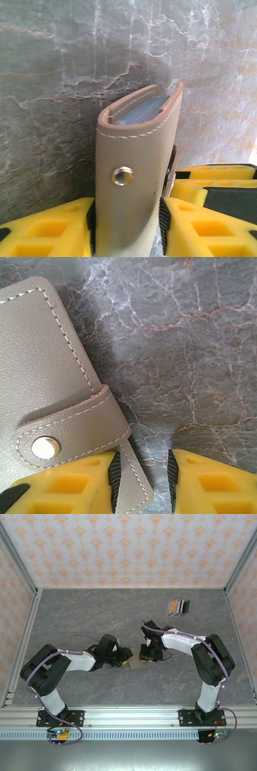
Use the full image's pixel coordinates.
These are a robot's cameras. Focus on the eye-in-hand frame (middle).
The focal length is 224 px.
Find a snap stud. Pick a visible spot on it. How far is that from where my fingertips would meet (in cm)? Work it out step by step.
Where the fingertips would meet: at (143, 459), depth ≈ 9.3 cm
Snap stud: at (46, 447), depth ≈ 7.8 cm
Ahead = object depth - fingertip depth = 7.8 - 9.3 = -1.5 cm
Right of the fingertips ≈ -3.4 cm
Down from the fingertips ≈ -1.0 cm
Distance = sqrt(ahead^2 + right^2 + down^2) = sqrt((-1.5)^2 + (-3.4)^2 + (-1.0)^2) = 3.8 cm
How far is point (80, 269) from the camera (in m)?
0.07
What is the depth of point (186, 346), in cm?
7.4
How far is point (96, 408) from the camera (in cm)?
7.7
